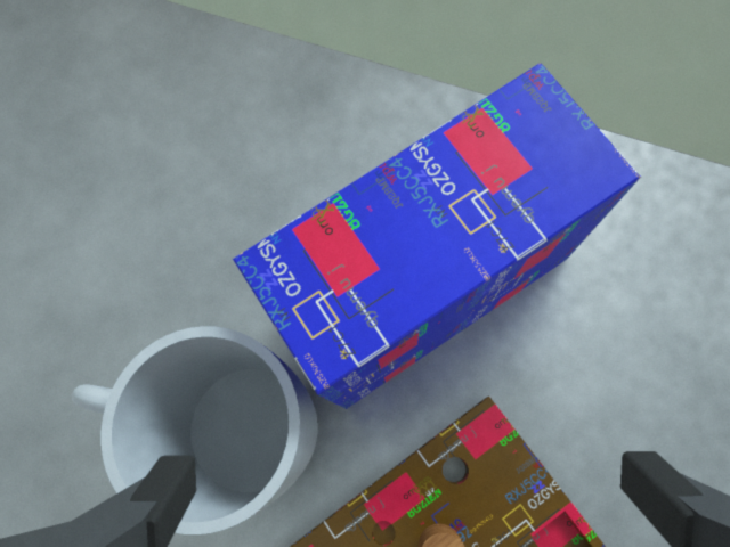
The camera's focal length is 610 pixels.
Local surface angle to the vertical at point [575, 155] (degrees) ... 90°
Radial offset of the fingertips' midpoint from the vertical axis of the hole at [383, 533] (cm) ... 3.9 centimeters
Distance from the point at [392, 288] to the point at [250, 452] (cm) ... 14.3 centimeters
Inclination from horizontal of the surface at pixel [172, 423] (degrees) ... 85°
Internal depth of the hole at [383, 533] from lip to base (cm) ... 0.3 centimeters
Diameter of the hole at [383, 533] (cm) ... 1.1 centimeters
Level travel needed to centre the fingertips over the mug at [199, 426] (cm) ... 8.3 centimeters
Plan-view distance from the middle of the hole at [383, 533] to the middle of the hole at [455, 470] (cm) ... 4.6 centimeters
